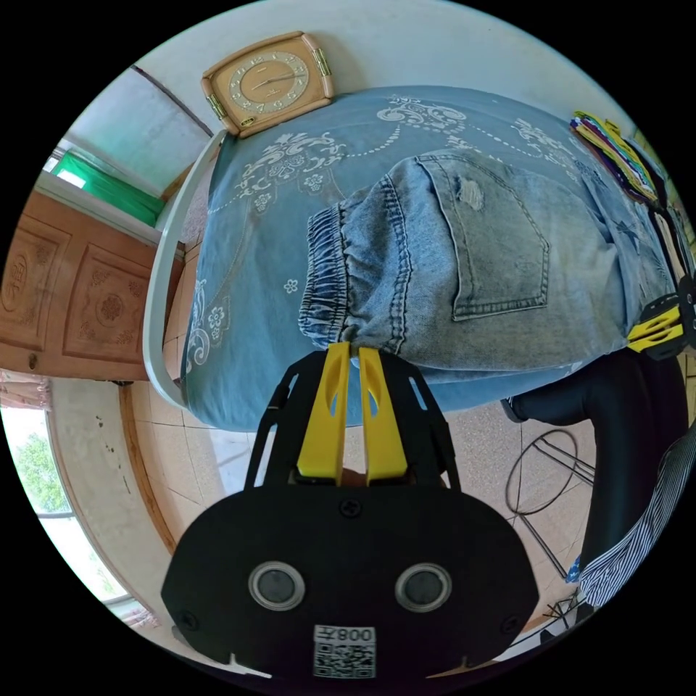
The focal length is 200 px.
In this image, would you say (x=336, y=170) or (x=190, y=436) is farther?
(x=190, y=436)

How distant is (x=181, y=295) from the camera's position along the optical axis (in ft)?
4.340

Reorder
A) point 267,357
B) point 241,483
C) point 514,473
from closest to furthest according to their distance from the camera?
1. point 267,357
2. point 514,473
3. point 241,483

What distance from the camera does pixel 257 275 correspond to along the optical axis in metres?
0.347

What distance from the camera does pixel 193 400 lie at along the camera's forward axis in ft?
1.108

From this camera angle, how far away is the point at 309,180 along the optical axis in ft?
1.170

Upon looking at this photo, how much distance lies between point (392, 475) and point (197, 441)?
171.3 centimetres

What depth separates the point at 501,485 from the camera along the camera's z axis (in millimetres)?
717

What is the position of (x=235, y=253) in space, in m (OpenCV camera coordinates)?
(-0.247, -0.218, 0.370)

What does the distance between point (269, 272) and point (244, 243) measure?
123 millimetres

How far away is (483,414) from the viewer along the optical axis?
2.594ft

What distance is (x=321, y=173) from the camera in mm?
353

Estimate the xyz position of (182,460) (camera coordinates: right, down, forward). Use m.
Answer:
(-1.405, 0.888, 1.213)

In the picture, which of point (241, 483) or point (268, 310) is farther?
point (241, 483)

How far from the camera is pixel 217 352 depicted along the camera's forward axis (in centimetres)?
34.6

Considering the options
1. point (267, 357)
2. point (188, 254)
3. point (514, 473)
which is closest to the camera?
point (267, 357)

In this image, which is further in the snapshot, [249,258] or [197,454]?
[197,454]

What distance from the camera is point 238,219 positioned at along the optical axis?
1.263 ft

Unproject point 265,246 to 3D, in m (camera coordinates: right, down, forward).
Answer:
(-0.167, -0.212, 0.353)

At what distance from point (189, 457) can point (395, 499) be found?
6.212 ft

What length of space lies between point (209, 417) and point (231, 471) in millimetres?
1113

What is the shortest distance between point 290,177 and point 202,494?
2.033 meters

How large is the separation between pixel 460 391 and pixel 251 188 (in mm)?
659
